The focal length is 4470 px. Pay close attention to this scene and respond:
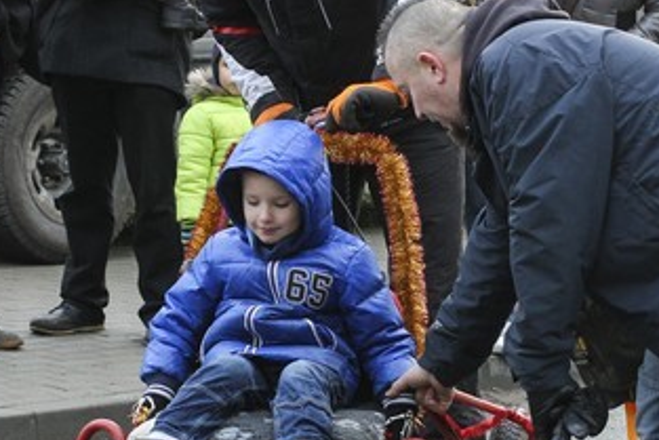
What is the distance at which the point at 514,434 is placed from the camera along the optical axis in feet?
41.5

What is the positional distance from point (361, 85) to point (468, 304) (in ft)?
7.33

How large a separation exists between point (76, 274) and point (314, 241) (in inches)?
285

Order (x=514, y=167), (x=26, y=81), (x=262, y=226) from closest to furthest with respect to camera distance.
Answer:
(x=514, y=167) → (x=262, y=226) → (x=26, y=81)

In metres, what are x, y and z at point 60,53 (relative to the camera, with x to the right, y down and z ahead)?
(-1.08, -0.66, 17.89)

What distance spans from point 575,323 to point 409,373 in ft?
2.69

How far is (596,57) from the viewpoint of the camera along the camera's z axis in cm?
968

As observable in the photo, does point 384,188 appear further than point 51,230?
No

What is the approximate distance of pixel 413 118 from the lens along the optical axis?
13.2 meters

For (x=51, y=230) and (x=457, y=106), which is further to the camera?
(x=51, y=230)

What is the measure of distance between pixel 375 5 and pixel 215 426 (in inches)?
94.3

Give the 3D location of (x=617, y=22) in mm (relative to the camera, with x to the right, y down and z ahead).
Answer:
(1258, -863, 19496)

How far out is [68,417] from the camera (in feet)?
52.5

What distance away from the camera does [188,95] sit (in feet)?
61.4

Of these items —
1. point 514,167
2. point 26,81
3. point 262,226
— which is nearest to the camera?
point 514,167

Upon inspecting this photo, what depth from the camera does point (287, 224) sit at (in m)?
11.7

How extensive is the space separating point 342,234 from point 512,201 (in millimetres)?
2343

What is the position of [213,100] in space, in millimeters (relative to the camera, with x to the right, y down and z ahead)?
(-469, -486, 18144)

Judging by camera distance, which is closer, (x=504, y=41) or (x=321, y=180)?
(x=504, y=41)

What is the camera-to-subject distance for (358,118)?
12033 millimetres

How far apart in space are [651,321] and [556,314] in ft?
1.32

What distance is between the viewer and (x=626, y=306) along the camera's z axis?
9.88 m

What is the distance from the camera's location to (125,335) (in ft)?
62.4
